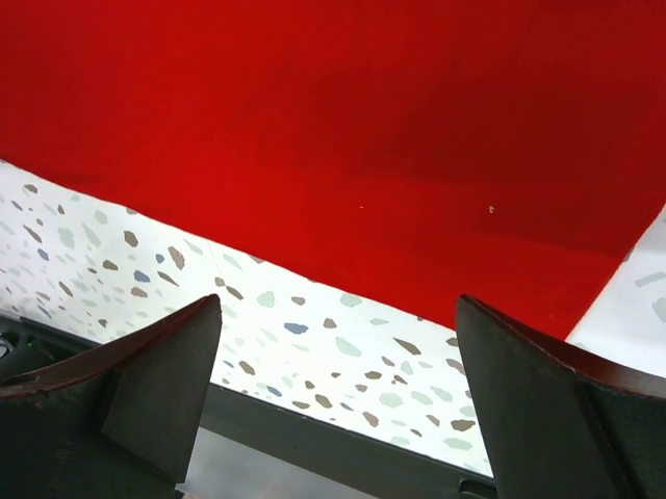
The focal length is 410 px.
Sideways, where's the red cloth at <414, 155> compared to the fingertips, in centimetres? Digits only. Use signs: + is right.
+3.0

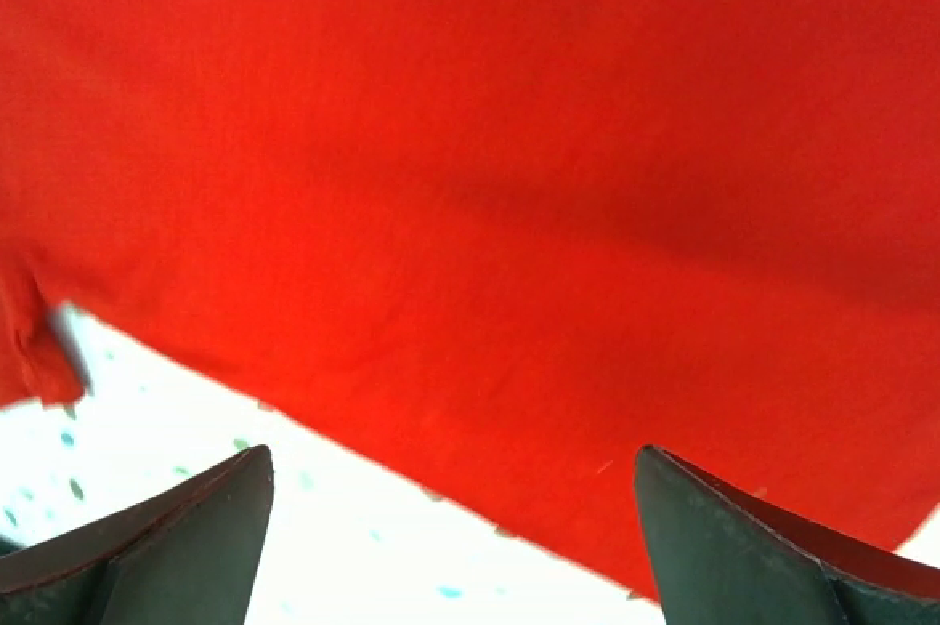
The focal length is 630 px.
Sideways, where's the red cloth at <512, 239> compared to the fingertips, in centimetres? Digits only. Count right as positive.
+2.0

